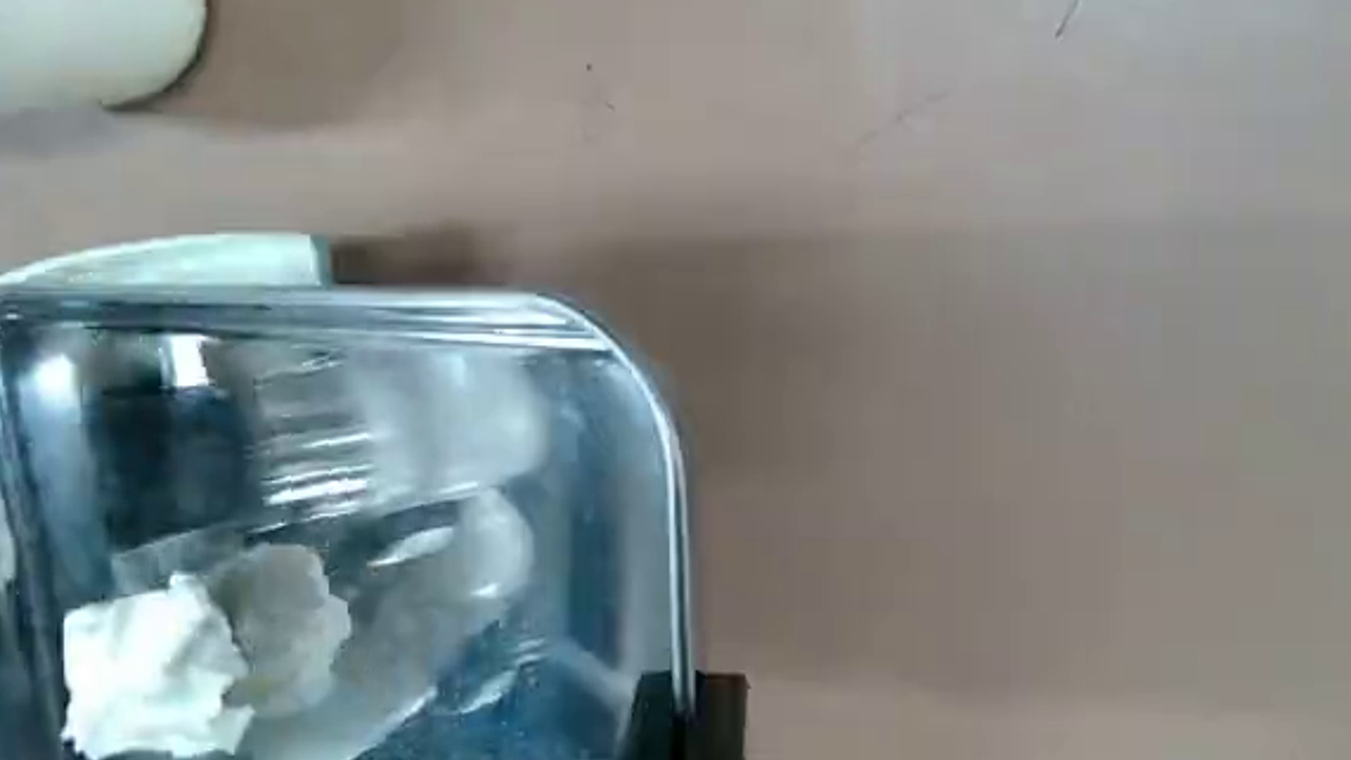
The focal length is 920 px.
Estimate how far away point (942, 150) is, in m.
0.37
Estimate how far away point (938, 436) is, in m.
0.41
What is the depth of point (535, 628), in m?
0.21
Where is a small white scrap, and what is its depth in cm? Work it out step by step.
Location: (154, 664)
Opposite edges: (150, 592), (158, 752)
Apparent span = sqrt((158 - 150)^2 + (752 - 592)^2) = 160 px
True span ≈ 4.0 cm
Depth = focal length * true span / apparent span = 920 * 4.0 / 160 = 23.0 cm
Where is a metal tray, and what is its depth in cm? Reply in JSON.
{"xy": [173, 432], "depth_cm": 22.8}
